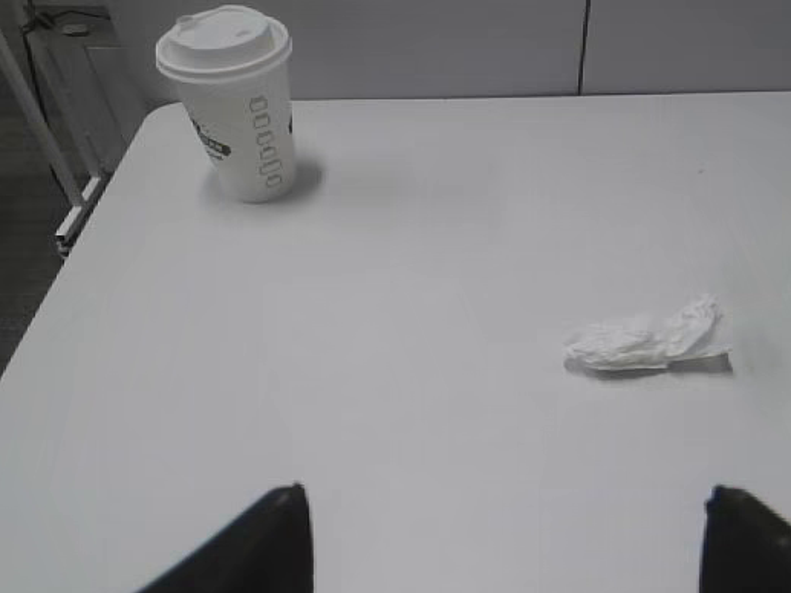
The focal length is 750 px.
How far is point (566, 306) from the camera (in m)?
0.50
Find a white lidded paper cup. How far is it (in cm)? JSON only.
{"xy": [231, 100], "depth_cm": 50.4}
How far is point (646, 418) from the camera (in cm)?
43.6
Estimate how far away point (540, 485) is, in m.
0.40
